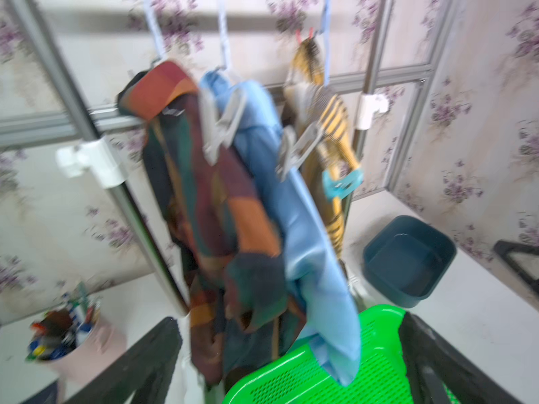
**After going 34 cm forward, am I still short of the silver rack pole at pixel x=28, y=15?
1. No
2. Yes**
1

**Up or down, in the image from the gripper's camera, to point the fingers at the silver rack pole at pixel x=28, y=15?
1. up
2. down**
1

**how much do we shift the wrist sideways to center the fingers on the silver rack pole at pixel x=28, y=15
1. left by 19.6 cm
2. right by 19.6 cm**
1

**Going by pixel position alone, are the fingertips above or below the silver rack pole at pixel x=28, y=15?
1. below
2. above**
1

